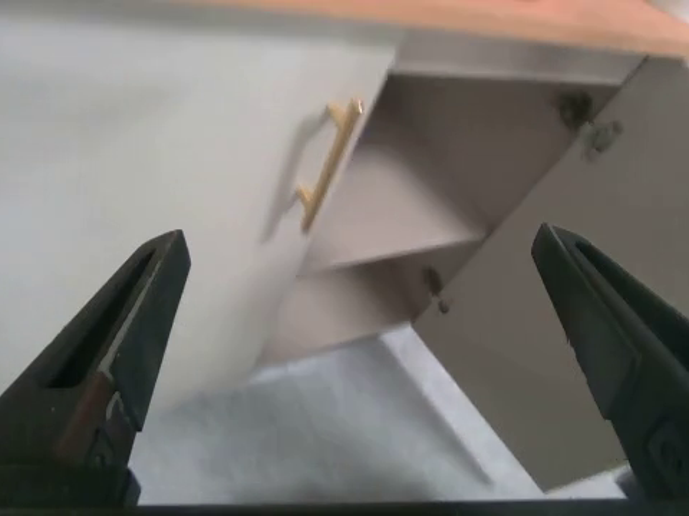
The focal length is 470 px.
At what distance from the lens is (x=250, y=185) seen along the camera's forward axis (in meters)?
0.39

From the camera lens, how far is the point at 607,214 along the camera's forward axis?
2.113ft

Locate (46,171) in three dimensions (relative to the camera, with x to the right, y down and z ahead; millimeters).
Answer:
(-180, -53, 275)

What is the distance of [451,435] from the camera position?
3.371 ft

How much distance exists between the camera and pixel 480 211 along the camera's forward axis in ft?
2.72

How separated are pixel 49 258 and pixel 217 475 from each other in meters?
0.59

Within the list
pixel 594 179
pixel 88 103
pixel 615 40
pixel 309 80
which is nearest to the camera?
pixel 88 103

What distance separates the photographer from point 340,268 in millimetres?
1010

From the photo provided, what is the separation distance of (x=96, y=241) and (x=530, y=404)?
0.76 metres

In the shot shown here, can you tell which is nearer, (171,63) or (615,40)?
(171,63)

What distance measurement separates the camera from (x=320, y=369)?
3.258 ft

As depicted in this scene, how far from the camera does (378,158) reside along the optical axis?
32.57 inches

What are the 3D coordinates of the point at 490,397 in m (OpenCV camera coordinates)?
(0.282, 0.272, 0.906)

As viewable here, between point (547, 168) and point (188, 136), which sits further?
point (547, 168)

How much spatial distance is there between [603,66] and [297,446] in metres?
0.77

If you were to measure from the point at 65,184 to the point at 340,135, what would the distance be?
200 mm

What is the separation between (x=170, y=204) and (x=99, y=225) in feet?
0.17

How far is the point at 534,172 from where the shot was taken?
0.72 meters

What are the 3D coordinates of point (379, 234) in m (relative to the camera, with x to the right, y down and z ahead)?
(0.053, -0.035, 0.709)

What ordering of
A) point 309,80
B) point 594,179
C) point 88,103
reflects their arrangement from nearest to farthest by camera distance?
point 88,103 < point 309,80 < point 594,179

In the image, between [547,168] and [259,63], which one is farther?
[547,168]

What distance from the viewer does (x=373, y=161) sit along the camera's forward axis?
82.0 cm

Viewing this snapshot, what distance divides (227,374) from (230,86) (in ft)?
1.91
